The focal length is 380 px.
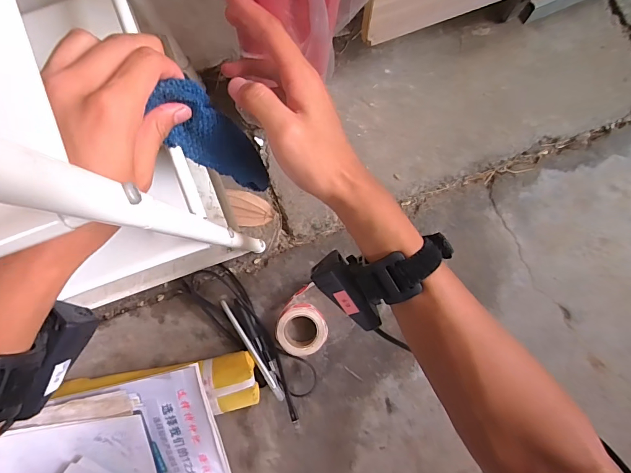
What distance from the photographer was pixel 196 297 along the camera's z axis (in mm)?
496

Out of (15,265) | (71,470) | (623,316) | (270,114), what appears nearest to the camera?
(15,265)

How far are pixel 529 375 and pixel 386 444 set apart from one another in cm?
30.3

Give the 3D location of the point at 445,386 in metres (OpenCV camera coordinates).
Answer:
(0.099, 0.114, 0.287)

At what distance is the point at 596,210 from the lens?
529 mm

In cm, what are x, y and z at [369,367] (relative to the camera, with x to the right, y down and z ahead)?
(7.3, 17.7, 50.9)

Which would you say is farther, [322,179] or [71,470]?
[71,470]

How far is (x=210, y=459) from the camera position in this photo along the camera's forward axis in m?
0.462

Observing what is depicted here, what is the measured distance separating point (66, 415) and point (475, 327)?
1.491 feet

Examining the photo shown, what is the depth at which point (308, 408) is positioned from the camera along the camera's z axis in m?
0.507

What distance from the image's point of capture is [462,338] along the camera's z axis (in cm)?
26.5

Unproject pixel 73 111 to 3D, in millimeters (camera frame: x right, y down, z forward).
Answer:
(-124, -64, 194)

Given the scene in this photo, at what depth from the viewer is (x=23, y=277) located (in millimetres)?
187

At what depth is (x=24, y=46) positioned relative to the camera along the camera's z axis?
0.512 feet

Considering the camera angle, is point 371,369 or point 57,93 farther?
point 371,369

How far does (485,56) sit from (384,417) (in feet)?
1.718

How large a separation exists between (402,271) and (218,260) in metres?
0.277

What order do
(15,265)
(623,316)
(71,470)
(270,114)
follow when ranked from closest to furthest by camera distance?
(15,265), (270,114), (71,470), (623,316)

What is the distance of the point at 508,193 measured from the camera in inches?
20.66

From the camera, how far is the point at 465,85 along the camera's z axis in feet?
1.744

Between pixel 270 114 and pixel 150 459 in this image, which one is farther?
pixel 150 459

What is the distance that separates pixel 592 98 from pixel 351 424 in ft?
1.826

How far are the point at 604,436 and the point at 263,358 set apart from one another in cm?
47.9
